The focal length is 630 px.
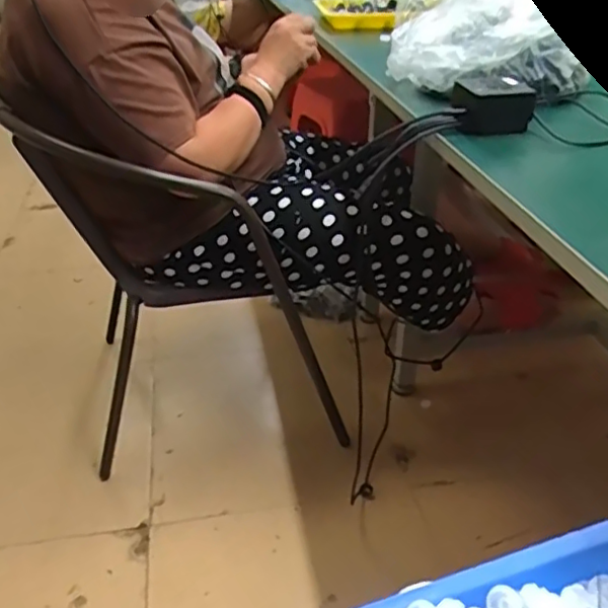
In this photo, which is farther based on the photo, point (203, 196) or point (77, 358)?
point (77, 358)

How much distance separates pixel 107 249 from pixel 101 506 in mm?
487

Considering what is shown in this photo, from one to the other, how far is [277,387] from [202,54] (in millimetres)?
756

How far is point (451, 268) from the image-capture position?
1.102 metres

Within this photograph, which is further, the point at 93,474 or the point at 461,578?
the point at 93,474

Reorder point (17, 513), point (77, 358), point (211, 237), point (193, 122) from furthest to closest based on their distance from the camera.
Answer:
point (77, 358), point (17, 513), point (211, 237), point (193, 122)

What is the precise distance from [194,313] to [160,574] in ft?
2.906

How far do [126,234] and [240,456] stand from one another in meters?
0.511

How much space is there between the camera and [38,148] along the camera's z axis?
947 mm

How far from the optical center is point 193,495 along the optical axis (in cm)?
121.9

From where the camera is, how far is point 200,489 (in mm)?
1232

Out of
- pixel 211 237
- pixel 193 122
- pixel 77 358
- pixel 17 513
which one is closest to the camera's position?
pixel 193 122

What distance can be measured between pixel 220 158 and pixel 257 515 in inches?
25.60

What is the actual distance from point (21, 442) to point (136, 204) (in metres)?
0.635

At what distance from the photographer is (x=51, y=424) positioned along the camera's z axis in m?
1.385

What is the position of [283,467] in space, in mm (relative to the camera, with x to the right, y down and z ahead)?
(-42, 330, 1272)

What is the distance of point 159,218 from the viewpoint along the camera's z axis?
1.028m

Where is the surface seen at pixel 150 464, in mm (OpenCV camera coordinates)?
(-312, 326, 1280)

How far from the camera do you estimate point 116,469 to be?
124.5 centimetres

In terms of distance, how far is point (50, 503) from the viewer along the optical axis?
1.184 m

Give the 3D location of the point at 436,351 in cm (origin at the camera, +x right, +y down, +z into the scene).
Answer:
(27.5, 9.8, 131.1)

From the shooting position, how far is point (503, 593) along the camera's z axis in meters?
0.390

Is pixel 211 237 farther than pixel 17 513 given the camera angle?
No
